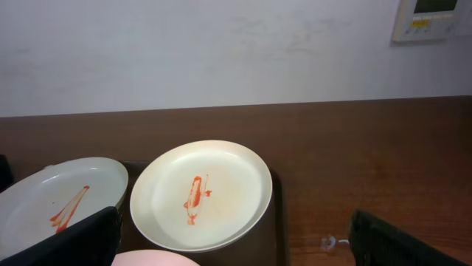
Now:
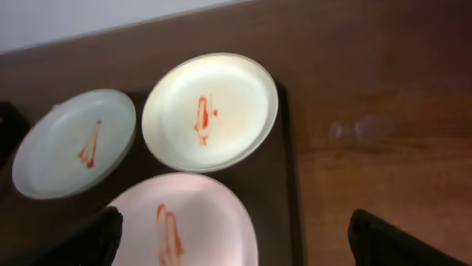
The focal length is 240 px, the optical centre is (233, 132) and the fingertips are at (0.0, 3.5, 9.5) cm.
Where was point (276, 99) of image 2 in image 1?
[270, 187]
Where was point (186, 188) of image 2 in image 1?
out of view
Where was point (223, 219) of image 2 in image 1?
out of view
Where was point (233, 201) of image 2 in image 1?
out of view
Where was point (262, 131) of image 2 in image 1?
[254, 217]
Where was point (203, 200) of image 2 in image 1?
out of view
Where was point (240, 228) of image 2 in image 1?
out of view
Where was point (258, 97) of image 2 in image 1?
[253, 184]
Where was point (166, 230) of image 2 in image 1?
out of view
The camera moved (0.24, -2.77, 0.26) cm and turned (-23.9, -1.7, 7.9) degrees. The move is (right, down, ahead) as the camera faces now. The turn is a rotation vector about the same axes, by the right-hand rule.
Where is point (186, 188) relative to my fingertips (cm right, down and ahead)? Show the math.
Match in image 1: out of view, so can't triangulate
Depth by eye ≈ 27.8 cm
Right of the camera = (x - centre x) × depth / focal length = (186 - 233) × 27.8 / 240 = -5.4 cm
Down from the camera = (y - centre y) × depth / focal length = (188 - 132) × 27.8 / 240 = 6.5 cm
From the fingertips = (right, down, depth) - fingertips = (-5.4, 6.5, 27.8) - (0.0, 3.5, 9.5) = (-5.4, 3.0, 18.3) cm
Between the fingers? no
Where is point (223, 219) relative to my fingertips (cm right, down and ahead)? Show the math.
Match in image 1: out of view, so can't triangulate
Depth by eye ≈ 25.4 cm
Right of the camera = (x - centre x) × depth / focal length = (223 - 233) × 25.4 / 240 = -1.1 cm
Down from the camera = (y - centre y) × depth / focal length = (219 - 132) × 25.4 / 240 = 9.2 cm
From the fingertips = (right, down, depth) - fingertips = (-1.1, 9.2, 25.4) - (0.0, 3.5, 9.5) = (-1.1, 5.7, 15.9) cm
Between the fingers? no
